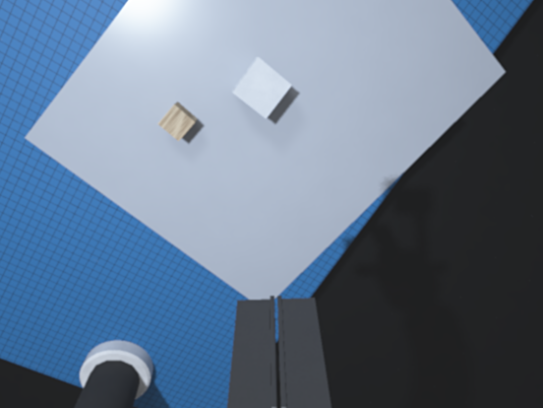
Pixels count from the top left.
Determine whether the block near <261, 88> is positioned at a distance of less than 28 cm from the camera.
No.

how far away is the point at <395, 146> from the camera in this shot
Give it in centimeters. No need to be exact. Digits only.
46

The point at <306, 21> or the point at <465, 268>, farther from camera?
point at <465, 268>

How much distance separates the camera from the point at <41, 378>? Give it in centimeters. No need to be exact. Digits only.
142

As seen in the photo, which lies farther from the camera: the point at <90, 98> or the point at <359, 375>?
point at <359, 375>

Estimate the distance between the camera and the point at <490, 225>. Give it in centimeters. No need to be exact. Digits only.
137

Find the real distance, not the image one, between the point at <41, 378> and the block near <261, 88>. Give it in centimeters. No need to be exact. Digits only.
152

